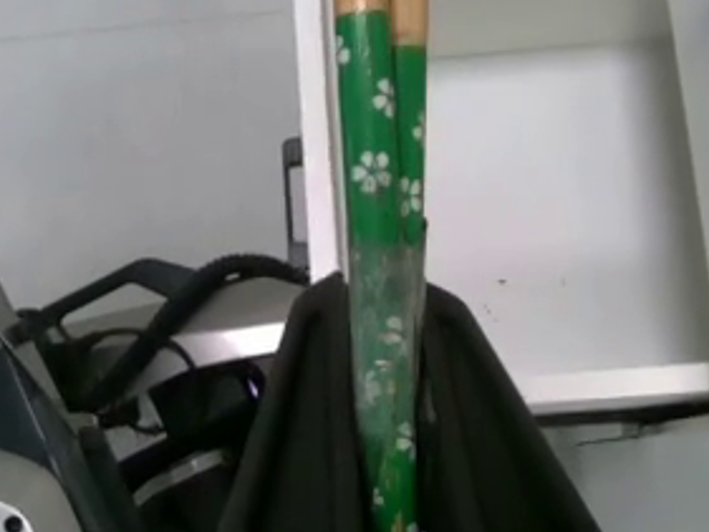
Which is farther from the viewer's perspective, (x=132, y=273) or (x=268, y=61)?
(x=268, y=61)

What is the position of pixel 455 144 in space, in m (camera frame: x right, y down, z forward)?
(0.083, -0.101, 0.717)

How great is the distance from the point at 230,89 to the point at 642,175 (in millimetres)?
630

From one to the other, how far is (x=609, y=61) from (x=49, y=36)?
2.786 feet

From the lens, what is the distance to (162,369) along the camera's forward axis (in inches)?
33.60

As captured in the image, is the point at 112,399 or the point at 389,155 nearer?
the point at 389,155

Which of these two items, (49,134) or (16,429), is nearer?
(16,429)

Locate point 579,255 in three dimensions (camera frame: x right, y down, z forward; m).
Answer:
(0.182, -0.007, 0.688)

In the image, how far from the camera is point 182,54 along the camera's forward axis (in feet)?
3.847

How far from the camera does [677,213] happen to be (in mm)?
688

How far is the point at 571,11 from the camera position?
688mm

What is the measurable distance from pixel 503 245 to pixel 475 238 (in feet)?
0.078

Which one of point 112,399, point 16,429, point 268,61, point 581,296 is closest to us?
point 16,429

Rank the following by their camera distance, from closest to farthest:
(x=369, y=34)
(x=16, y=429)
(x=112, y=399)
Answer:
(x=369, y=34) → (x=16, y=429) → (x=112, y=399)

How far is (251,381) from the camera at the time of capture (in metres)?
0.841

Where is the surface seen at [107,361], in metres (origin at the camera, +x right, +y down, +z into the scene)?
(-0.260, 0.101, 0.846)

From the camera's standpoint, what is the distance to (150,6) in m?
1.198

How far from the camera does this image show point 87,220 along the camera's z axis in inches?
45.39

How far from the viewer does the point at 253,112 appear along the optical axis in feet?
3.725

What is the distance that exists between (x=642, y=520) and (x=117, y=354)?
1.728 feet

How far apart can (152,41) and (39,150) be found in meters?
0.227

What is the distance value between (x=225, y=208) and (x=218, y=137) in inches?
3.98

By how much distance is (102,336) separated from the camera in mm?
841
